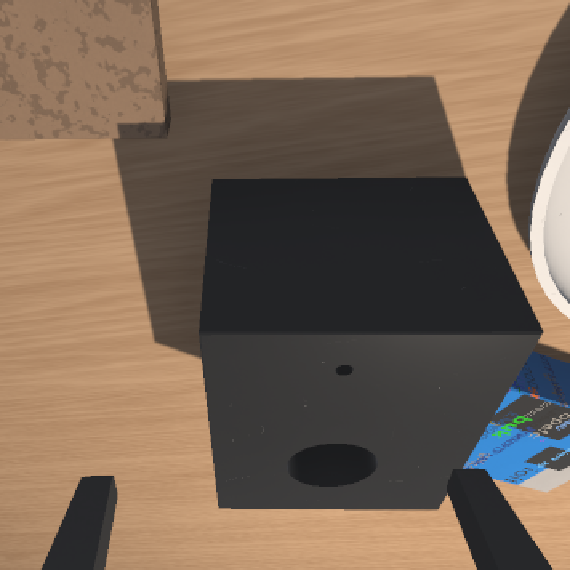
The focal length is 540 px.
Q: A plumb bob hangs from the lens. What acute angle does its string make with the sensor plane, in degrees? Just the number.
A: 47
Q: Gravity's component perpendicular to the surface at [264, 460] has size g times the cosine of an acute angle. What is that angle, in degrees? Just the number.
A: 0
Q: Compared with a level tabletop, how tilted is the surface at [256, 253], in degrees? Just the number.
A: 90
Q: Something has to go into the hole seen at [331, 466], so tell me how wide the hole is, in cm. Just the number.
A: 3.4
